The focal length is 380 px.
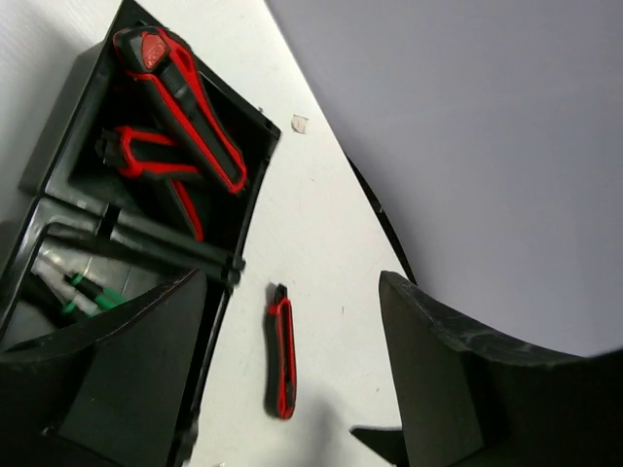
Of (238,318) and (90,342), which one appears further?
(238,318)

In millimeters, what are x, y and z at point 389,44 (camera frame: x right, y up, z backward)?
(92, 208, -410)

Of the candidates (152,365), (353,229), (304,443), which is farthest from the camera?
(353,229)

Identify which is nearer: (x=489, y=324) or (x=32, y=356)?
(x=32, y=356)

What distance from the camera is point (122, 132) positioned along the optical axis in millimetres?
209

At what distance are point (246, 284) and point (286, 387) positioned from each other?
0.424 ft

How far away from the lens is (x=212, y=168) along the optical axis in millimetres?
274

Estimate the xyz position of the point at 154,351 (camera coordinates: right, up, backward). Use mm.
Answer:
(-41, -31, -103)

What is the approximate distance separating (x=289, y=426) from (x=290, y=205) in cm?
26.9

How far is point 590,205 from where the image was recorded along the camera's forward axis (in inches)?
18.98

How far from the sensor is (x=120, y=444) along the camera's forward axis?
86 millimetres

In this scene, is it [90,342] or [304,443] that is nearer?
[90,342]

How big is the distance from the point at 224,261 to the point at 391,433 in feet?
1.131

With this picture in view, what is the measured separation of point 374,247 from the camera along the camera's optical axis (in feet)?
2.055

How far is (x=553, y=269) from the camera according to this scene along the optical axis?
61.1 cm

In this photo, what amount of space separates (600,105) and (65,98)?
0.475 m

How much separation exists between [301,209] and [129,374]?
0.384 meters

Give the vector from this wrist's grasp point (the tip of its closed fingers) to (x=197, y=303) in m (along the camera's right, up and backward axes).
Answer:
(-0.035, -0.008, 0.007)

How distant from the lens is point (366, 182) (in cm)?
62.0

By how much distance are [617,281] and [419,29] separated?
1.604 ft

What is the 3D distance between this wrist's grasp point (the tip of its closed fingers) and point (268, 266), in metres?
0.275

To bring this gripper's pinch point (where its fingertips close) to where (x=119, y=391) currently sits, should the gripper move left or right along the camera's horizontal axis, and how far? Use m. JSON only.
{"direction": "left", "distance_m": 0.036}

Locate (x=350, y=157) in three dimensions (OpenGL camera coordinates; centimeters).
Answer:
(7.1, 12.1, -58.0)

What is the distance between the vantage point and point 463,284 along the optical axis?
756 mm

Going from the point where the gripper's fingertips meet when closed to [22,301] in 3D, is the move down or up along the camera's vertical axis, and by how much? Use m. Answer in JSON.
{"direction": "down", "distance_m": 0.023}

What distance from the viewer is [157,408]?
10.6cm

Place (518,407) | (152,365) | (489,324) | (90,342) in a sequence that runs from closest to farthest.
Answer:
(518,407), (90,342), (152,365), (489,324)
